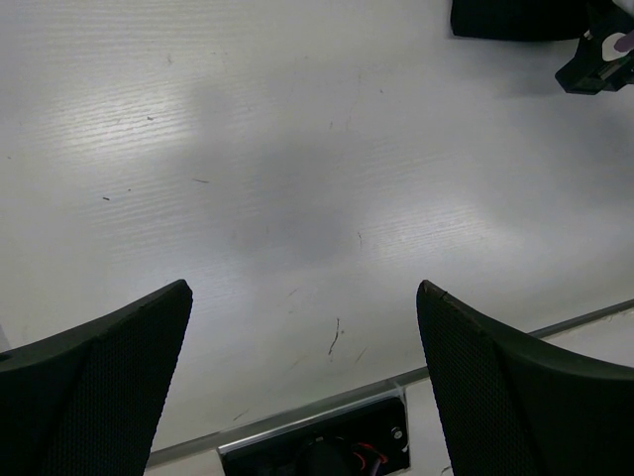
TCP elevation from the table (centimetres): 18.8
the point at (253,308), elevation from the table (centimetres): 0.0
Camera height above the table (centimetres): 32.2
